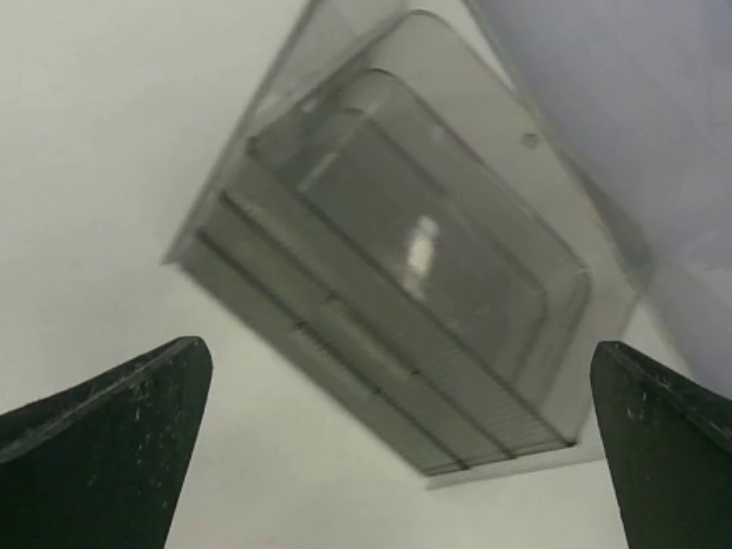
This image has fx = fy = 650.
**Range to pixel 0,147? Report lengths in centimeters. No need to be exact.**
approximately 43 centimeters

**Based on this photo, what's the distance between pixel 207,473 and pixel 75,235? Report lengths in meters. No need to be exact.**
approximately 0.17 meters

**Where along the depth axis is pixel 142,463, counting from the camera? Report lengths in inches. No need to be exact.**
approximately 5 inches

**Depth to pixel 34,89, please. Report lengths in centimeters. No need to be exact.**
approximately 45 centimeters

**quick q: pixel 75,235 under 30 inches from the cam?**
yes

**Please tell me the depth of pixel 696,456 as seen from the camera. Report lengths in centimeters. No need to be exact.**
approximately 9 centimeters

